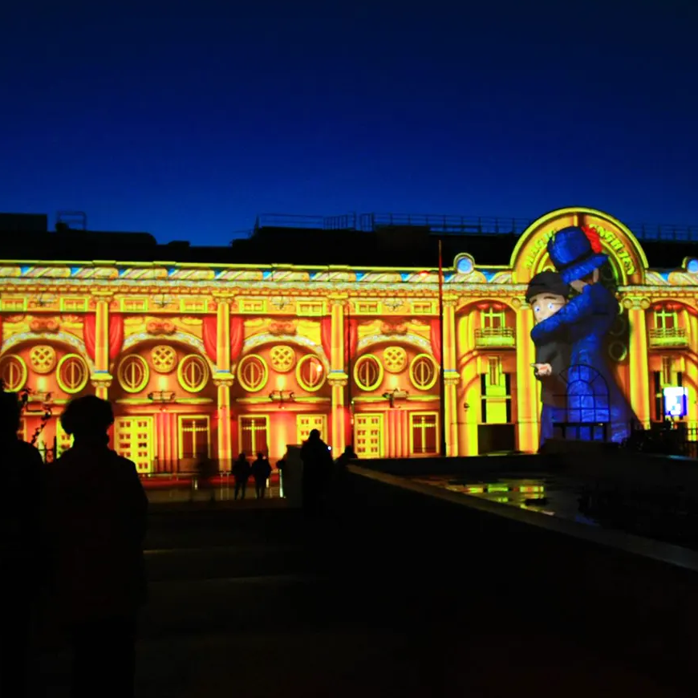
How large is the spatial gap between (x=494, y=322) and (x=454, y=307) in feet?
8.08

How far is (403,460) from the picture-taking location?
2267 cm

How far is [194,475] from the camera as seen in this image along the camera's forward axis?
3343 centimetres

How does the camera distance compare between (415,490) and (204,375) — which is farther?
(204,375)

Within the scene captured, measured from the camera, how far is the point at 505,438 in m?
42.6

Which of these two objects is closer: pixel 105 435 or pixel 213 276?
pixel 105 435

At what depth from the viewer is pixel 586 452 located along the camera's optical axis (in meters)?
22.8

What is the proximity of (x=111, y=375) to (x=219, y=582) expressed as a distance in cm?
2958

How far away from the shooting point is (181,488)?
33809mm

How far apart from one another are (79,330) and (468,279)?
17.7 meters

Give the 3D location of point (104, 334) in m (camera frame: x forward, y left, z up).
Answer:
(38.39, 10.53, 0.60)

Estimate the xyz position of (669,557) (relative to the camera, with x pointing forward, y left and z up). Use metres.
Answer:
(5.51, -2.00, -1.30)

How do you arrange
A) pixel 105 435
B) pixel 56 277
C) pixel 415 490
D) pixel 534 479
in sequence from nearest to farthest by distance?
pixel 105 435 < pixel 415 490 < pixel 534 479 < pixel 56 277

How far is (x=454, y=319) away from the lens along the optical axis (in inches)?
1641

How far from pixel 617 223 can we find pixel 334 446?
17.3 meters

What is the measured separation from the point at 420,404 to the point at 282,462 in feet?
53.0

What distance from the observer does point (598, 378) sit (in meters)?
40.8

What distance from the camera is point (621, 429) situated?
4048 centimetres

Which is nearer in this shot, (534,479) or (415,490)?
(415,490)

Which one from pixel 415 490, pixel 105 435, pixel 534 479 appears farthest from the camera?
pixel 534 479

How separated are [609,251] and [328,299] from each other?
13.8m

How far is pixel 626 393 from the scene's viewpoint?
41.9 m

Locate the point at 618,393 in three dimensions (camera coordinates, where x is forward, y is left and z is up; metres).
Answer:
(41.27, -12.55, -2.08)
